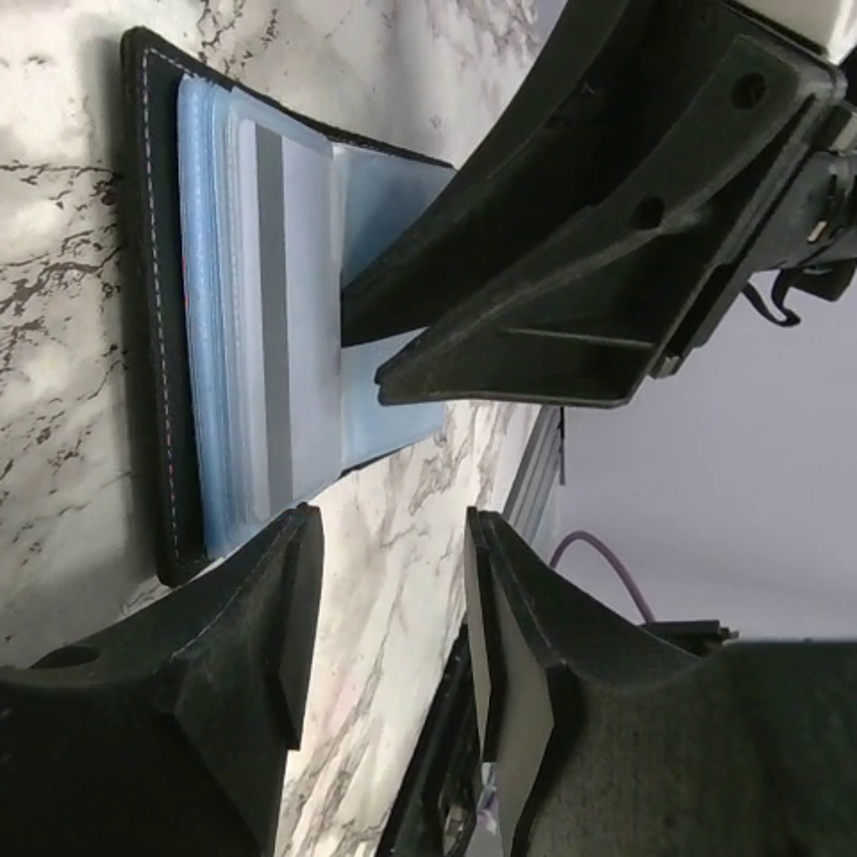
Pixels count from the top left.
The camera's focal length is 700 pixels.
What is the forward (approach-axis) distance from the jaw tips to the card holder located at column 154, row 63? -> 2 inches
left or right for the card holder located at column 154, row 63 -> left
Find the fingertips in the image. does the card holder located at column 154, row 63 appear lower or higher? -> higher
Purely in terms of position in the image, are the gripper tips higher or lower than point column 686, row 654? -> higher
